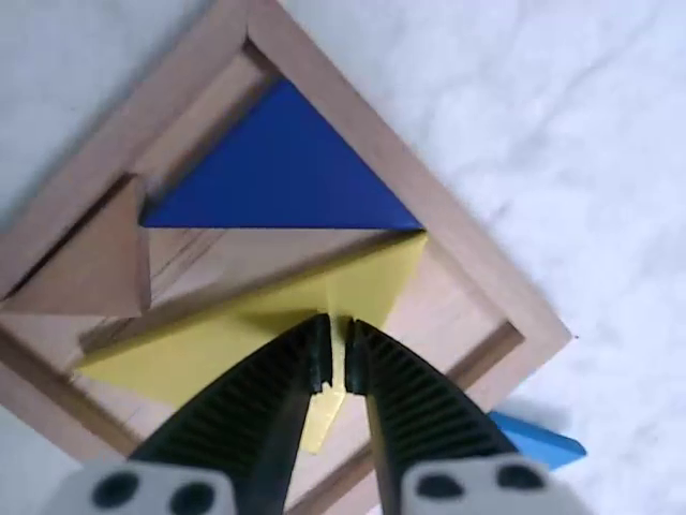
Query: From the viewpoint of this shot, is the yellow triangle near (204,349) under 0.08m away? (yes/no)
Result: no
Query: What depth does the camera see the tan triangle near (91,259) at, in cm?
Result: around 12cm
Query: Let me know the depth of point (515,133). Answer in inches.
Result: around 5in
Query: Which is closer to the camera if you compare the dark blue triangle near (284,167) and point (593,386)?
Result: the dark blue triangle near (284,167)
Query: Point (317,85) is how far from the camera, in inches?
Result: around 4in
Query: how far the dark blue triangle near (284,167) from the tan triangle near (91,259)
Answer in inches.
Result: around 2in
